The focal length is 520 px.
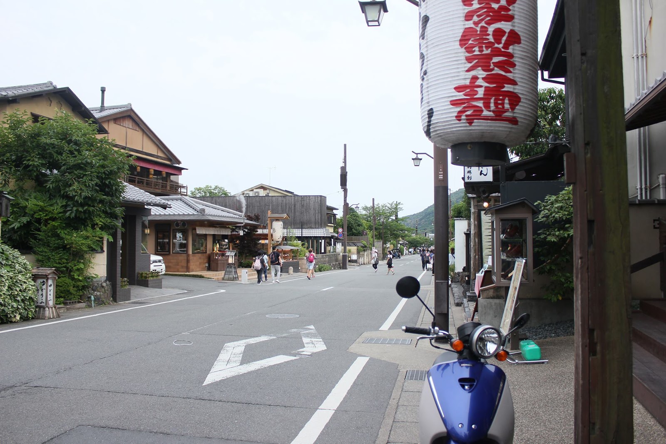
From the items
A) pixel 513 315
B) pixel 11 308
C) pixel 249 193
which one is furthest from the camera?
pixel 249 193

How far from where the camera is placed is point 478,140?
443 cm

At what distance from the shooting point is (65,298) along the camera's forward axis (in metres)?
14.4

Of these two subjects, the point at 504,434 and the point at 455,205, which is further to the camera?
the point at 455,205

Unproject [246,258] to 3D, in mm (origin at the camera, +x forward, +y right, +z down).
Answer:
(36656, -6037, 2517)

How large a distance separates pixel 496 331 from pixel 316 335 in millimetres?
7224

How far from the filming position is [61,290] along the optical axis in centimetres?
1437

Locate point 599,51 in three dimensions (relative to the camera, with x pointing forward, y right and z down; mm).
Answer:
(3381, 1719, -1096)

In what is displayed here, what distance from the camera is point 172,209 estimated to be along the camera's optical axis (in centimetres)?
3048

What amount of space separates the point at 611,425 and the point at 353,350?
19.5ft

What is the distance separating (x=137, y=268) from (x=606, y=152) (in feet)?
67.0

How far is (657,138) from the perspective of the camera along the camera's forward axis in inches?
365

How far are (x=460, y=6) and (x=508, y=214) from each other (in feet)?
16.0

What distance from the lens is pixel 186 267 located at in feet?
96.3

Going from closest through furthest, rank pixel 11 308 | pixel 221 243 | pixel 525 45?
1. pixel 525 45
2. pixel 11 308
3. pixel 221 243

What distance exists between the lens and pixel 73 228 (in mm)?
14945

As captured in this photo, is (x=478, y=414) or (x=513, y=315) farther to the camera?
(x=513, y=315)

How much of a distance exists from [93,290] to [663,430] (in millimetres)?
14637

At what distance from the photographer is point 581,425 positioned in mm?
3314

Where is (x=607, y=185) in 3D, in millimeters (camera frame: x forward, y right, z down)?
(3307, 1734, -230)

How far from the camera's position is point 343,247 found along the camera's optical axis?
47.4 metres

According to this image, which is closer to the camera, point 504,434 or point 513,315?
point 504,434

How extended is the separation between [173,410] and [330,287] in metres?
17.0
